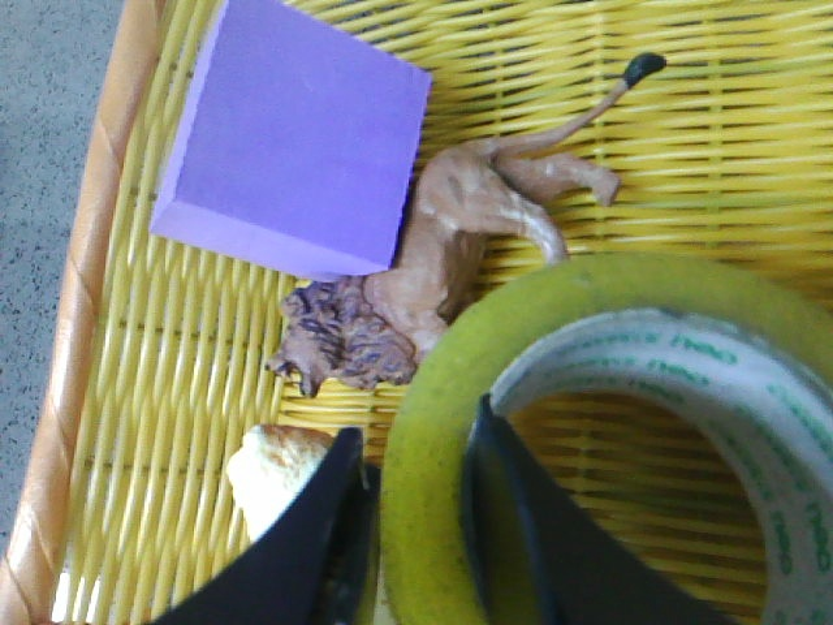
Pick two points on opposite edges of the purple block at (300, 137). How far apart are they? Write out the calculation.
Actual size ≈ 7.3 cm
Opposite edges: (263, 265), (333, 27)
Size in the image = sqrt((333 - 263)^2 + (265 - 27)^2) = 248 px
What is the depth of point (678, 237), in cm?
18.9
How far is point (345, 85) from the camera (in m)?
0.173
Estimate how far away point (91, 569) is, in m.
0.195
